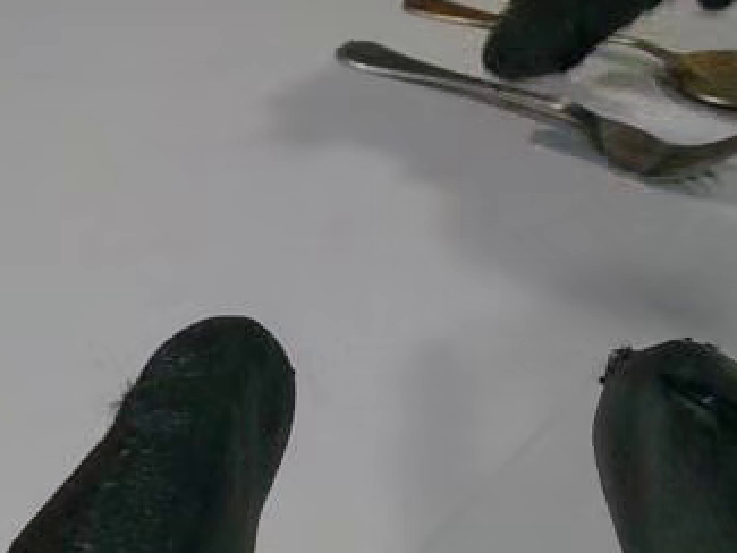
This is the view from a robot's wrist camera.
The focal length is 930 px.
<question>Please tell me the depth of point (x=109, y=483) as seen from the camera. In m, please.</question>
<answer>Along the camera's viewing axis, point (x=109, y=483) is 0.065 metres out.</answer>
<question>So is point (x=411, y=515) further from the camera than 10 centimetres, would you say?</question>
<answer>yes</answer>
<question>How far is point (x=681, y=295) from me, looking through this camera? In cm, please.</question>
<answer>The z-distance from the camera to point (x=681, y=295) is 27.5 centimetres.</answer>
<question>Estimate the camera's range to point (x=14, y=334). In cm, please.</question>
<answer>Point (x=14, y=334) lies at roughly 27.5 centimetres from the camera.</answer>
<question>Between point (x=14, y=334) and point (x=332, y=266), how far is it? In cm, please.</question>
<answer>Measured in 3D, the distance from point (x=332, y=266) to point (x=14, y=334) is 9.8 centimetres.</answer>
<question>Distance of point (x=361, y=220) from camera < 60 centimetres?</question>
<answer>yes</answer>
